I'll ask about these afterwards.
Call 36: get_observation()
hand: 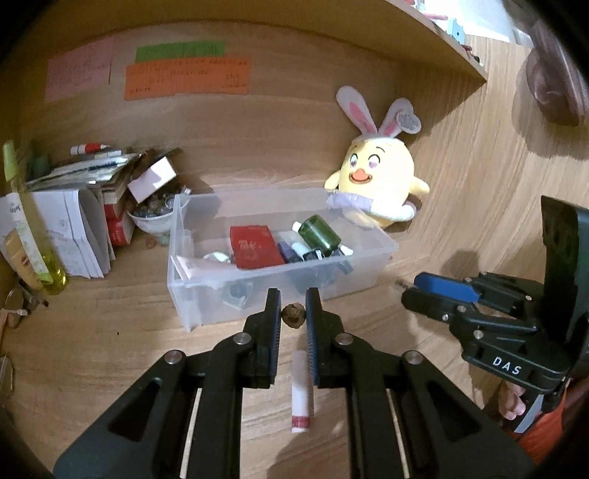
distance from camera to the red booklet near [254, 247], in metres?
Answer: About 0.282 m.
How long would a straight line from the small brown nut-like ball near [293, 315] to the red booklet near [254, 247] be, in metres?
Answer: Best guess: 0.169 m.
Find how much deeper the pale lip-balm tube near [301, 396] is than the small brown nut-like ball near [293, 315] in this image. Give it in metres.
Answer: It's 0.038 m deeper.
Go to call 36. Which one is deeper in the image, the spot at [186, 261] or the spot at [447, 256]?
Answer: The spot at [447, 256] sits farther back.
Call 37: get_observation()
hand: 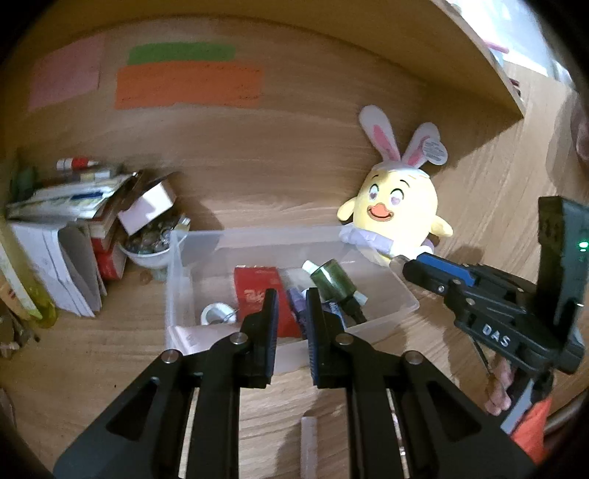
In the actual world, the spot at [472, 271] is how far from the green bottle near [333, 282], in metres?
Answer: Looks like 0.168 m.
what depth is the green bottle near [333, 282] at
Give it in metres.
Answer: Estimated at 0.277 m.
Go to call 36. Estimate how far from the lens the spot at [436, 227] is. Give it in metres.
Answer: 0.374 m from the camera.
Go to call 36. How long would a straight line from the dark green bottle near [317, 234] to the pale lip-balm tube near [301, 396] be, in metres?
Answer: That's roughly 0.210 m.
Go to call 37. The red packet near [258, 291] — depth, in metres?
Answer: It's about 0.253 m away.
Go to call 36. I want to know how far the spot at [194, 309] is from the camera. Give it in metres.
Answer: I'd estimate 0.192 m.
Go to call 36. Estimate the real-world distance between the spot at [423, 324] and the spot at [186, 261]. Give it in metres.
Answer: Estimated: 0.297 m.
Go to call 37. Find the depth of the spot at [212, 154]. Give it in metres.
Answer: About 0.297 m from the camera.
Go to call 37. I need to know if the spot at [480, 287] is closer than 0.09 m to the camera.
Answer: No
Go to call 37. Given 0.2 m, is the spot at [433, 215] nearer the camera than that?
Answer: No
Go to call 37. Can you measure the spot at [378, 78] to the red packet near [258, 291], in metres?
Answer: roughly 0.385 m
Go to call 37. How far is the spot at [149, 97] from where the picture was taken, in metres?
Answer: Close to 0.209 m.
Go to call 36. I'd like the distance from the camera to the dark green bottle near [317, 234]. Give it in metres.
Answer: Roughly 0.313 m.
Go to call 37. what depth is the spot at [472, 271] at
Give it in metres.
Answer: About 0.154 m from the camera.
